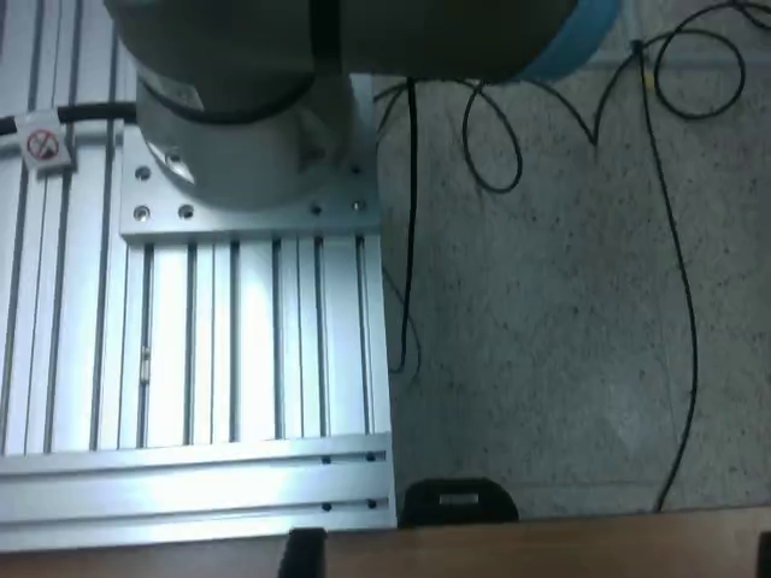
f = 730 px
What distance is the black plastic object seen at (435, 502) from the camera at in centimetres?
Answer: 84.6
